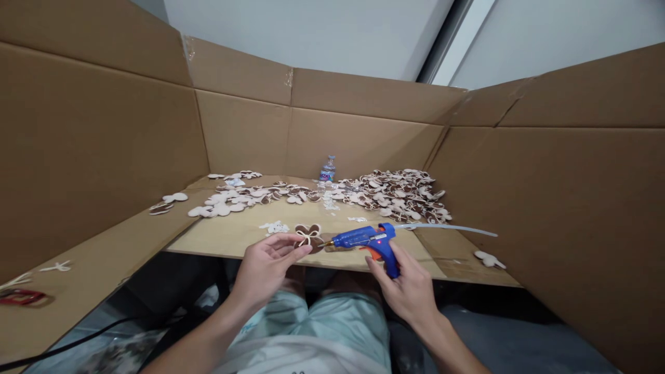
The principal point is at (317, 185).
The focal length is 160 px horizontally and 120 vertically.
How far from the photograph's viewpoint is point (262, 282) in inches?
7.57

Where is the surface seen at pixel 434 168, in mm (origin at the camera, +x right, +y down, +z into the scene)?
(562, -107, 785)

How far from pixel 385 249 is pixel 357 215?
0.344m

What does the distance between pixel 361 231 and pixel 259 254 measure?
0.155m

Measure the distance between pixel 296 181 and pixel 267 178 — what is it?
148 millimetres

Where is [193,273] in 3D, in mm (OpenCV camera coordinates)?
(-600, 567, 789)

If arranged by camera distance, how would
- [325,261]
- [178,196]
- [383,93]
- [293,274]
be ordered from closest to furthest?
[325,261] < [293,274] < [178,196] < [383,93]

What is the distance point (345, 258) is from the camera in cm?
39.6

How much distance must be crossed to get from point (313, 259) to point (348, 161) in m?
0.639

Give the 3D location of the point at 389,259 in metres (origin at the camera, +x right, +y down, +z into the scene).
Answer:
(0.110, 0.150, 0.250)

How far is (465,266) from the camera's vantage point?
417mm

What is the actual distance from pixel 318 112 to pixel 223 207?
0.657m

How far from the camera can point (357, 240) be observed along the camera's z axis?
9.81 inches

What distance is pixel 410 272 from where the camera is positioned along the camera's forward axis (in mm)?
219

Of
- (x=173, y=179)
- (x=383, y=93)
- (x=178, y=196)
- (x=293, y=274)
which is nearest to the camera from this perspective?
(x=293, y=274)

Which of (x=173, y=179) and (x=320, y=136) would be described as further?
(x=320, y=136)

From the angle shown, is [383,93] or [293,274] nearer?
[293,274]

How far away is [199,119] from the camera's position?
0.626m

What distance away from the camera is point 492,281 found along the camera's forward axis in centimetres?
38.9

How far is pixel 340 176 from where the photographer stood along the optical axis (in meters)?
0.884

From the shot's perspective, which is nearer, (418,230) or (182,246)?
(182,246)

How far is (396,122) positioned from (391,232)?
0.744 meters

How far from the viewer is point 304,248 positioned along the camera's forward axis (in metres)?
0.243
